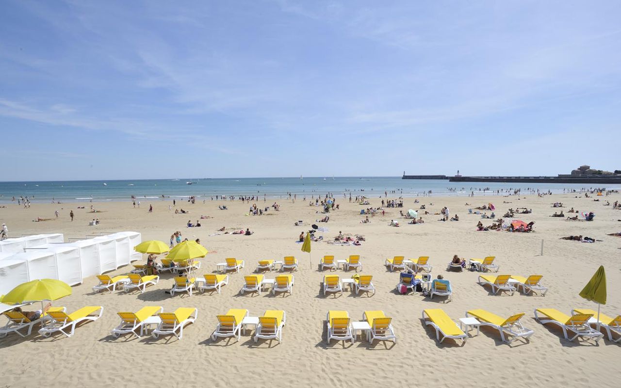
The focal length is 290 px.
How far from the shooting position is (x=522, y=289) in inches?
366

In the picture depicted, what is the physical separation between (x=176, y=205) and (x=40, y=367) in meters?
38.9

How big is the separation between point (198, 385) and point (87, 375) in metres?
2.19

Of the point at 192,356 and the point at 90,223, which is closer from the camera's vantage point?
the point at 192,356

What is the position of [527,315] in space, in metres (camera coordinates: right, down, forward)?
(5.66, 3.16, 7.60)

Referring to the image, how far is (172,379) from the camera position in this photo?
5.20 metres

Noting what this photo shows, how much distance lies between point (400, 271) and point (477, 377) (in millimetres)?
6013

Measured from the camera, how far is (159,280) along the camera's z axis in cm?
1077

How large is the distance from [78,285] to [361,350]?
10.1 m

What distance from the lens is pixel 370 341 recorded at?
634 cm

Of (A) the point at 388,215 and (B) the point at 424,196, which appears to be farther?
(B) the point at 424,196

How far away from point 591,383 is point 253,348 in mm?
6172

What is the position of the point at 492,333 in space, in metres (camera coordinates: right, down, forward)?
(4.19, 3.21, 6.71)

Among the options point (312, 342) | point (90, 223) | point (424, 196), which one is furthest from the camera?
point (424, 196)

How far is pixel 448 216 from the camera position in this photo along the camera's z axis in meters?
24.9

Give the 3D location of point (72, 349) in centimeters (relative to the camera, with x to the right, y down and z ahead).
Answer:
(-503, 329, 615)

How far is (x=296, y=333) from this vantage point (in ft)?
22.2

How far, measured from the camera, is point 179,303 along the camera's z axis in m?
8.55

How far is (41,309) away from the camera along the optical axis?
832 cm

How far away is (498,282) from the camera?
9.13m

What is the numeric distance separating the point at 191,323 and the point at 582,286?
1194cm

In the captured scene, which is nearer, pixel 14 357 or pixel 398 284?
pixel 14 357

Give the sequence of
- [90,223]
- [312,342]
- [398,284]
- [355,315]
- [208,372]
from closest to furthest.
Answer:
[208,372]
[312,342]
[355,315]
[398,284]
[90,223]
